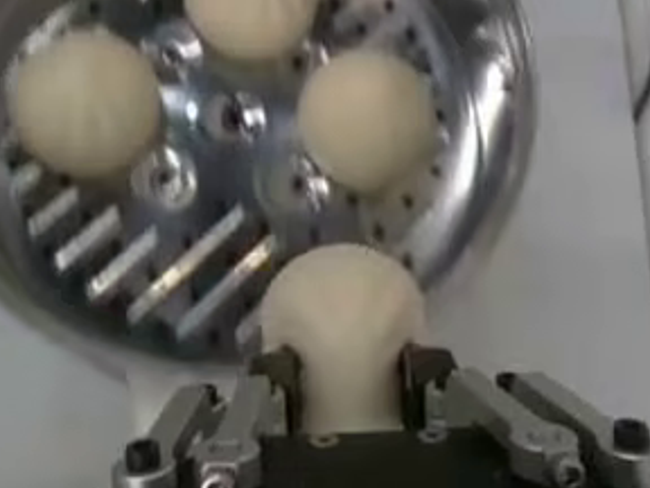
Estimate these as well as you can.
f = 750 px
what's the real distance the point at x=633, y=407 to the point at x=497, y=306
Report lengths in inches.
About 4.9 inches.
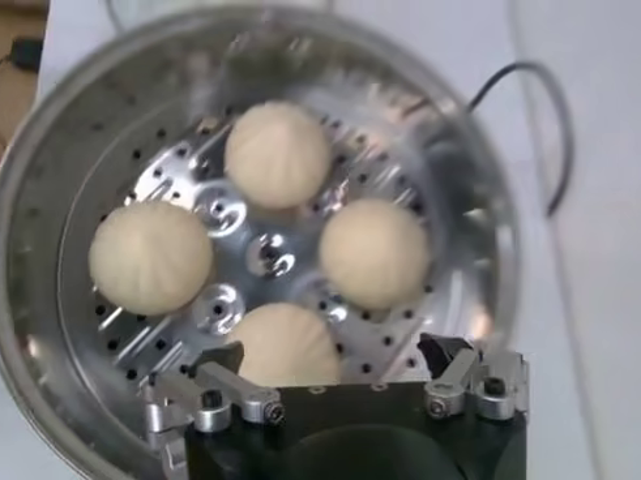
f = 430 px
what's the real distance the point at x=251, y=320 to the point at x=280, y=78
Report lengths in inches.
About 7.3 inches.
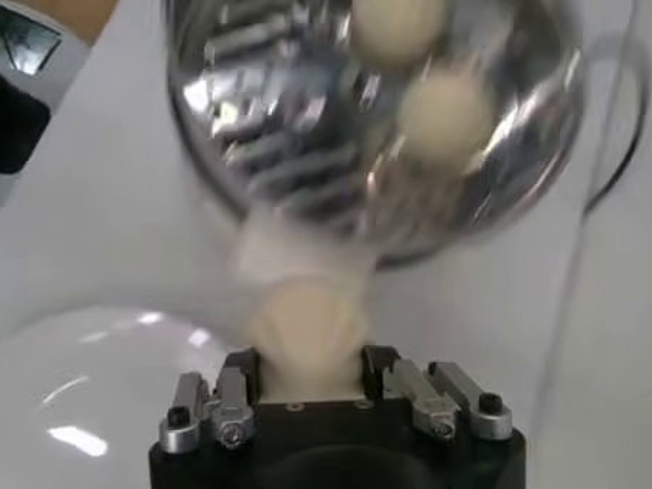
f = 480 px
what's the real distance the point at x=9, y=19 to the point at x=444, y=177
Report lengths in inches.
About 41.2 inches.
